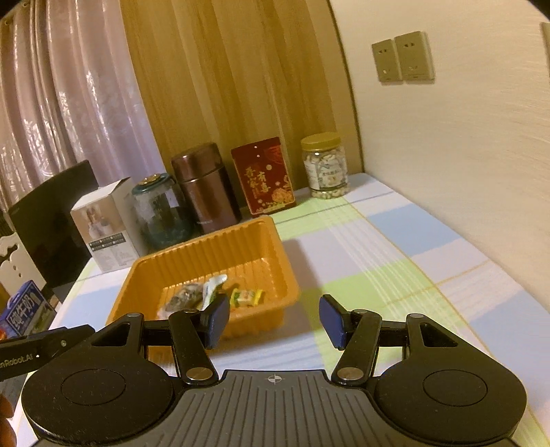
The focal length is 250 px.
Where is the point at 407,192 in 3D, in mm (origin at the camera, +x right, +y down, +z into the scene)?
(290, -101, 502)

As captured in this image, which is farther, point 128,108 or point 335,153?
point 128,108

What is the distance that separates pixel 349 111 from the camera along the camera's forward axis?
1.951ft

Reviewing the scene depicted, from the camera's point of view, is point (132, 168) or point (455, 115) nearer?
point (455, 115)

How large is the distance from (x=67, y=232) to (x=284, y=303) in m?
0.83

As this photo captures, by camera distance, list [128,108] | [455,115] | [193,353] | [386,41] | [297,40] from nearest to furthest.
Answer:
[193,353] → [455,115] → [386,41] → [297,40] → [128,108]

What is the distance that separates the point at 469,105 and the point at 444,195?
0.18 meters

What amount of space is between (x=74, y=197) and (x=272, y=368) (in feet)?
2.85

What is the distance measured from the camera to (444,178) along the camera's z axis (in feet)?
1.20

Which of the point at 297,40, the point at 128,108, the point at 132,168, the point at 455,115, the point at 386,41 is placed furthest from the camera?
the point at 132,168

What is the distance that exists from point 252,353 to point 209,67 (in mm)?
584

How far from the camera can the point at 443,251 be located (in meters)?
0.34

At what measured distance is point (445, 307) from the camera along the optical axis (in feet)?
0.86

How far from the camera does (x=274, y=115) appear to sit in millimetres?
573

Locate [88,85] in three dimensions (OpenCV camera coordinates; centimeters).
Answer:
(-109.9, -90.1, 102.1)

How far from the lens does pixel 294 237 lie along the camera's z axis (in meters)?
0.49

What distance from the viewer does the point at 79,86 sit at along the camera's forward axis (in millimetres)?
1009

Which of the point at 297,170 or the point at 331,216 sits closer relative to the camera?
the point at 331,216

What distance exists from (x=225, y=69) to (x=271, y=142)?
22.1 centimetres

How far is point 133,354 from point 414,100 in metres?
0.51

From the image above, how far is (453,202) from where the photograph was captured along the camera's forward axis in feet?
1.18

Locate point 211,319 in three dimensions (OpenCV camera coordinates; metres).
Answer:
(-0.026, 0.034, 0.101)

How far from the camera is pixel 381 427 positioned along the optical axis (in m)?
0.04
